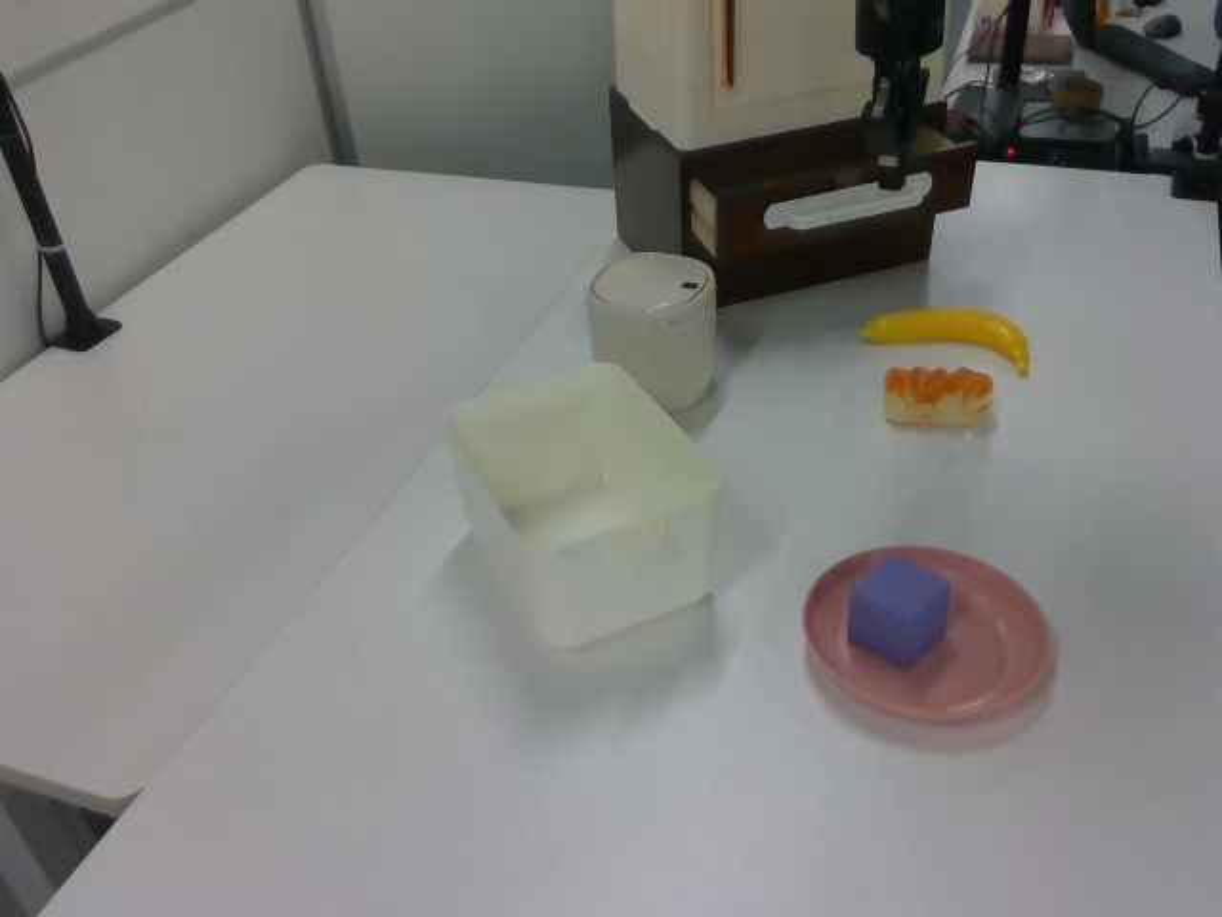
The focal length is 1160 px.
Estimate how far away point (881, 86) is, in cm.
100.7
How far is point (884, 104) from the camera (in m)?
1.00
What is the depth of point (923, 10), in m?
0.97
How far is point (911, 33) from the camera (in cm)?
97.5
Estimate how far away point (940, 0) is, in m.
0.97
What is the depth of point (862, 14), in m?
0.99
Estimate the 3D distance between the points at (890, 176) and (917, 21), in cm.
14.9
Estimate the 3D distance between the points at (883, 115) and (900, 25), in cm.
7.3
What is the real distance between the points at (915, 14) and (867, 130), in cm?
10.2
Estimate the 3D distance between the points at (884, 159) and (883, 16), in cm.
13.6
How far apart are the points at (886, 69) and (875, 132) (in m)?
0.05
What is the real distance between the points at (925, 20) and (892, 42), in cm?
3.1
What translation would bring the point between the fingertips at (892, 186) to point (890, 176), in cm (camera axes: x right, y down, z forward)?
-0.6, -0.5, -1.7
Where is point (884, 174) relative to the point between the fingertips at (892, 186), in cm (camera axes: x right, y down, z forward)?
-1.1, -0.7, -1.7
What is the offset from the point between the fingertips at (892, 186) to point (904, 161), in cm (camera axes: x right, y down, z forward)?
0.4, -1.7, -2.6
